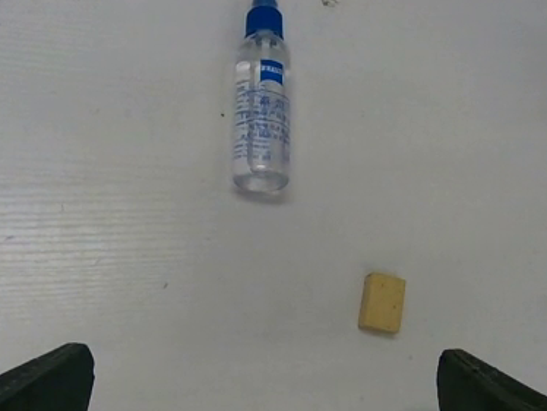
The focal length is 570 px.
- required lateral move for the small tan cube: right
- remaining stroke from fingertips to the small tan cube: 131 millimeters
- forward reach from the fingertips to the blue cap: 255 millimeters
